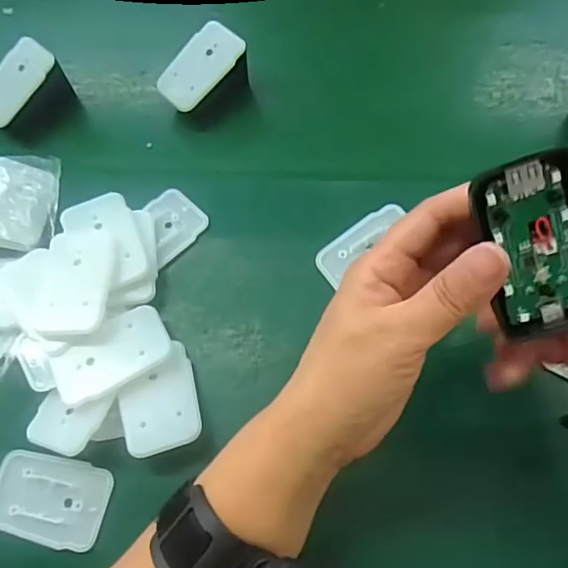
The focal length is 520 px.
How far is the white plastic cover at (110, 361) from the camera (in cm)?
30.9
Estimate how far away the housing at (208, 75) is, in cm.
40.3
